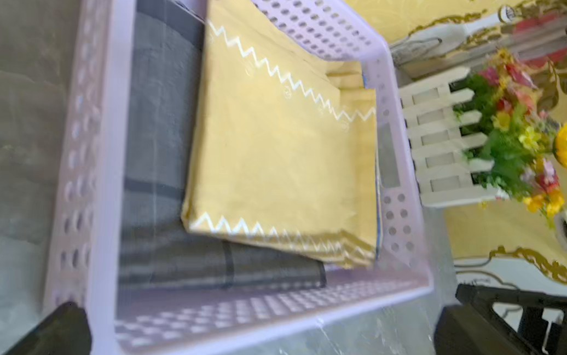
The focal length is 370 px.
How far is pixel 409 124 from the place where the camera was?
2.231 ft

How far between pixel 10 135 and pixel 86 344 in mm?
131

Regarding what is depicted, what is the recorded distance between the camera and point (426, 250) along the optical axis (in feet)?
1.275

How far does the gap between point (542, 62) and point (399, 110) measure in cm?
49.9

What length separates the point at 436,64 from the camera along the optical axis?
800mm

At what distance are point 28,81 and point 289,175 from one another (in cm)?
20.8

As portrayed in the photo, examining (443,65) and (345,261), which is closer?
(345,261)

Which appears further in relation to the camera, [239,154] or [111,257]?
[239,154]

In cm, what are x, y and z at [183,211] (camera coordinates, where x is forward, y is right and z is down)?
(23.9, -6.6, 2.0)

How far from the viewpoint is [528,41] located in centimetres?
71.8

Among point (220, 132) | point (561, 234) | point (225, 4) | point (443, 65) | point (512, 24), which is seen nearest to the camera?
point (220, 132)

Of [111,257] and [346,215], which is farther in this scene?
[346,215]

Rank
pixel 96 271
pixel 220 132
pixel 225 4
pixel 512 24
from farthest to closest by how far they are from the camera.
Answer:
1. pixel 512 24
2. pixel 225 4
3. pixel 220 132
4. pixel 96 271

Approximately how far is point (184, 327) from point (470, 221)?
734 millimetres

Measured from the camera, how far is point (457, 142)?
621 mm

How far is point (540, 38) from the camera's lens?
70.8 cm

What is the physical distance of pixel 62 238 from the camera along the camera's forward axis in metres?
0.177

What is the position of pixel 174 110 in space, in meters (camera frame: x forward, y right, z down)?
(0.243, -0.075, -0.043)

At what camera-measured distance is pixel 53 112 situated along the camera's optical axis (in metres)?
0.196

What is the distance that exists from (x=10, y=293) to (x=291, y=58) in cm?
28.0

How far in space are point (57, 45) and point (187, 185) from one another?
0.114 m

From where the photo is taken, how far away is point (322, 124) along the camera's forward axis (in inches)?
15.07

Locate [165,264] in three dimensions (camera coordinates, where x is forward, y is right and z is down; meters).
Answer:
(0.220, -0.070, 0.046)
